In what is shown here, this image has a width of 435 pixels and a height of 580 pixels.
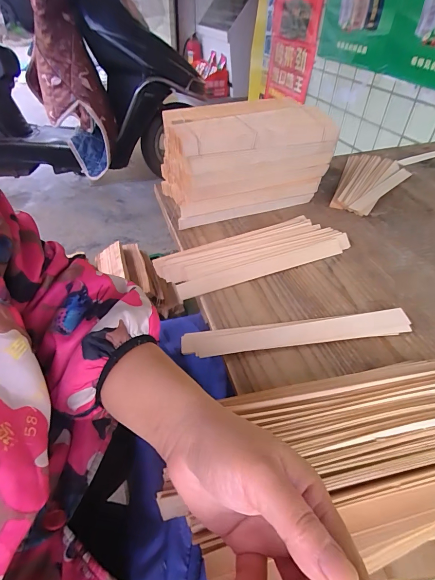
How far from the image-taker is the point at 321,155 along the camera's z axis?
0.542m

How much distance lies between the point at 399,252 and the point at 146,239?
1.074 meters

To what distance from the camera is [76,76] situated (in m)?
1.216

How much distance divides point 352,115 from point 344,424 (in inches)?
49.48

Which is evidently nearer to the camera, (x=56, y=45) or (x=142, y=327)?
(x=142, y=327)

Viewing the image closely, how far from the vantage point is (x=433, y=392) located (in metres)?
0.290

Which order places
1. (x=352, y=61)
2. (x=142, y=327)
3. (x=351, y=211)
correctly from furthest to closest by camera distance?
1. (x=352, y=61)
2. (x=351, y=211)
3. (x=142, y=327)

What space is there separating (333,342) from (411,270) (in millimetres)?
192

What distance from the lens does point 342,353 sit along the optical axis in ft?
1.153

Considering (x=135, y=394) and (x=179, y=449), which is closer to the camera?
(x=179, y=449)

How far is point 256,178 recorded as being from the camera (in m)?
0.524

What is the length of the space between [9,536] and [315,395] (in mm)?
235

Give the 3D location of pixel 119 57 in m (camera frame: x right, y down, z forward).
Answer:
(-0.378, -0.897, 1.256)

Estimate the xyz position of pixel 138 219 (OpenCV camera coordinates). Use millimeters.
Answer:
(-368, -329, 1514)

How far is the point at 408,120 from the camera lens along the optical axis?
0.973 metres

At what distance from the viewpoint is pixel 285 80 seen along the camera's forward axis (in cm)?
147.3

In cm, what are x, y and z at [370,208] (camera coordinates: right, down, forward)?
(26.6, -14.1, 56.8)

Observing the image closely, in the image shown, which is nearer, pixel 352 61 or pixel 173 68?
pixel 352 61

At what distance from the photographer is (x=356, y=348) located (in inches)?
14.04

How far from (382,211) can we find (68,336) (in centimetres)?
54.1

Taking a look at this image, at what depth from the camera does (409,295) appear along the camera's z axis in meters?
0.416

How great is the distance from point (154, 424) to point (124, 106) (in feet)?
5.125

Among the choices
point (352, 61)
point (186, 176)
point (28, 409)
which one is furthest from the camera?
point (352, 61)
